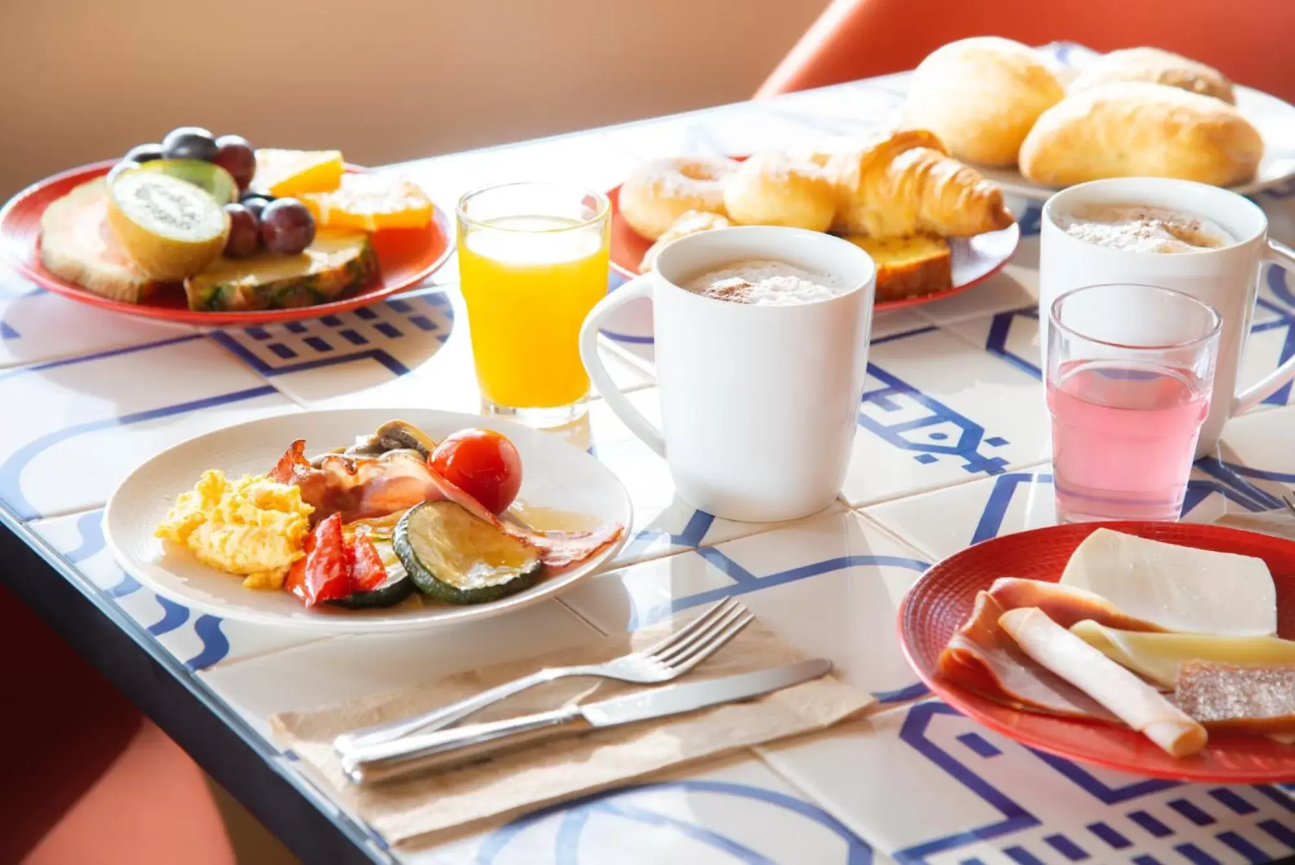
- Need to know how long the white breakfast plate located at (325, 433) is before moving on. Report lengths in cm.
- 19.5 centimetres
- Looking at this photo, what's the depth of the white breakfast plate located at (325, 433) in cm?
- 90.1 centimetres
